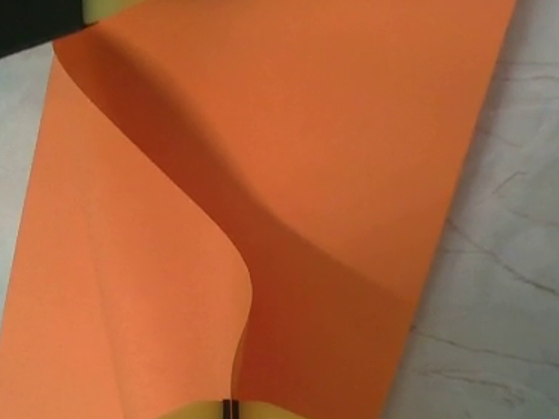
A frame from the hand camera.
the spot at (538, 118) further than 8 in from cam
A: Yes
B: No
Answer:
B: No
the spot at (262, 259) further than 6 in from cam
A: Yes
B: No
Answer:
B: No
the spot at (320, 254) further than 2.4 in from cam
A: Yes
B: No
Answer:
A: Yes
the spot at (124, 183) further than 2 in from cam
A: Yes
B: No
Answer:
A: Yes
